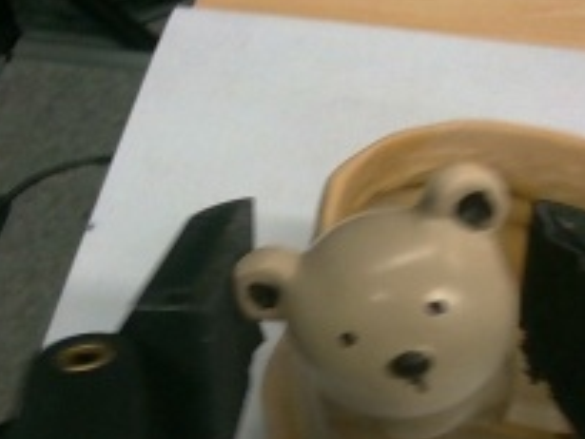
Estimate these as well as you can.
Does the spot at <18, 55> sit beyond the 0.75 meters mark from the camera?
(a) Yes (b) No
(a) Yes
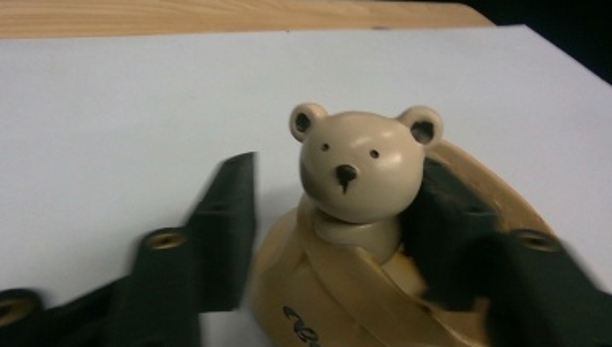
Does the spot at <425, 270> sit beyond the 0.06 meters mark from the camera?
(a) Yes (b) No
(a) Yes
